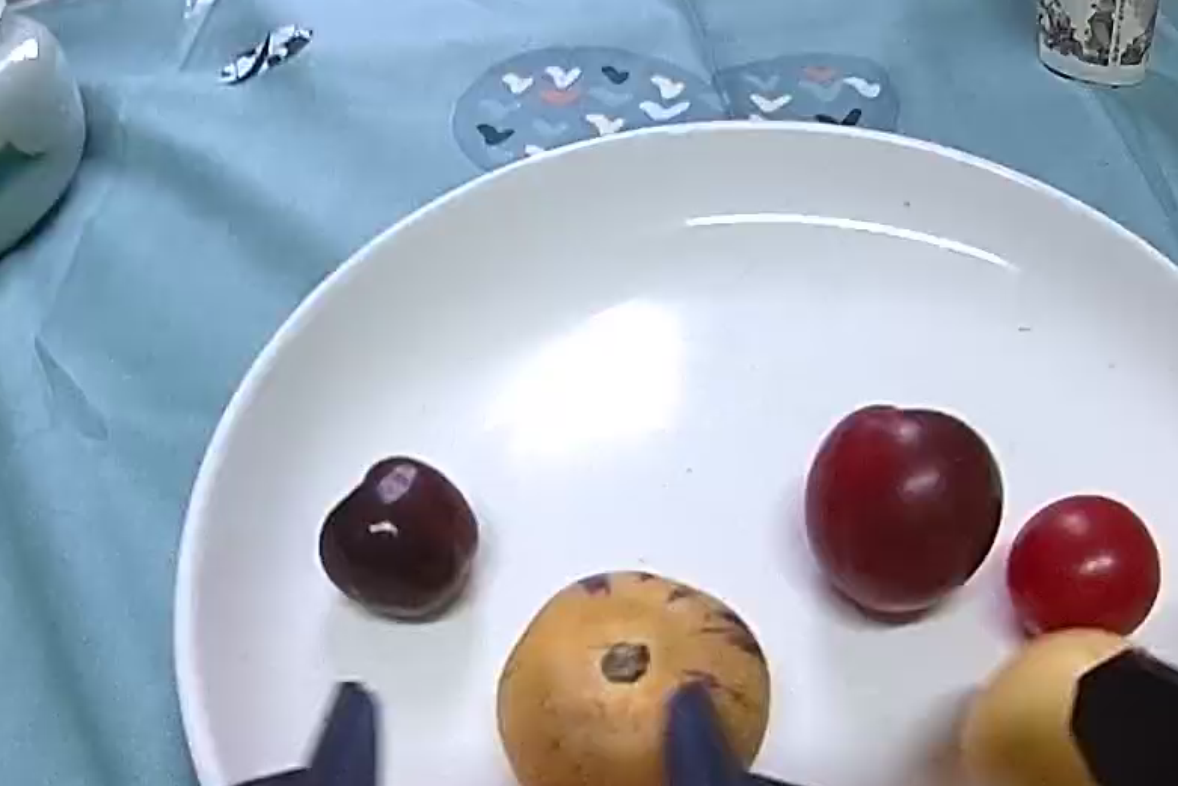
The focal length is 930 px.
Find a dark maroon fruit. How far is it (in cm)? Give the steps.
Pixel: (395, 542)
Endpoints: (352, 598), (455, 487)
Size in the image = √((455 − 352)² + (598 − 487)²) = 151 px
Actual size ≈ 3.0 cm
Distance = focal length × actual size ÷ size in the image = 930 × 3.0 ÷ 151 = 18.5 cm
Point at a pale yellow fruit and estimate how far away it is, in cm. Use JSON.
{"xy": [1015, 733], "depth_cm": 12.7}
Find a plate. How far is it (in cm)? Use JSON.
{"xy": [622, 338], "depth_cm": 23.6}
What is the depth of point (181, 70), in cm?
38.1
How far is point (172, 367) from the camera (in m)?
0.251
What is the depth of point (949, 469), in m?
0.158
